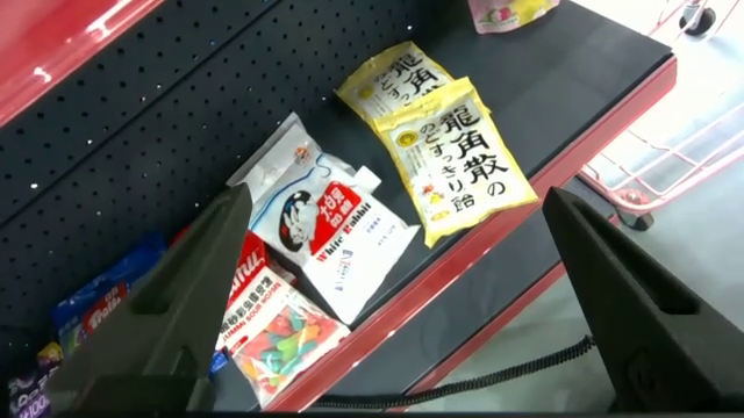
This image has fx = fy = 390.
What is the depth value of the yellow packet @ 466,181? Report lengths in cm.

Depth: 43.9 centimetres.

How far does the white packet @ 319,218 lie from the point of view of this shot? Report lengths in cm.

It's 45.3 centimetres away.

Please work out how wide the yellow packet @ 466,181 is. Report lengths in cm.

Looks like 12.3 centimetres.

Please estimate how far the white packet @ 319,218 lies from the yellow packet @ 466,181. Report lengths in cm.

It's about 17.5 centimetres.

